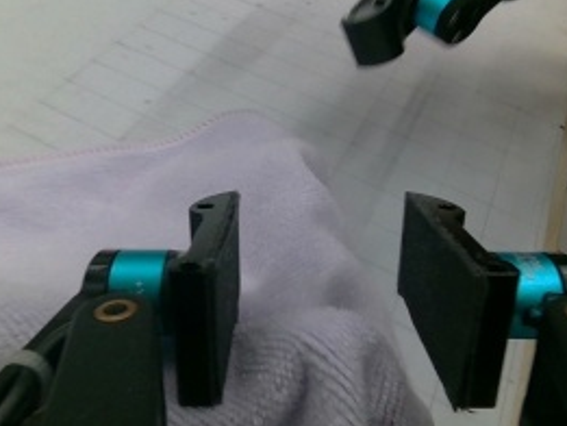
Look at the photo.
> Need depth of the surface at <114, 5> from the camera. Use metres. Number only.
0.282
> Quick one: the surface at <353, 122> or the surface at <350, 377>, which is farther out from the camera?
surface at <353, 122>
> what depth is the surface at <398, 7> at
Use metres. Number only.
0.158
> Any idea how far the surface at <244, 424> is from the surface at <350, 377>? Use metres. Number only.
0.021
> How far off is the surface at <300, 129> from the surface at <398, 7>? Use metres. Number only.
0.090
> How much distance lies between the surface at <209, 98> and the surface at <353, 122>, point to point? Use metres. Number only.
0.075
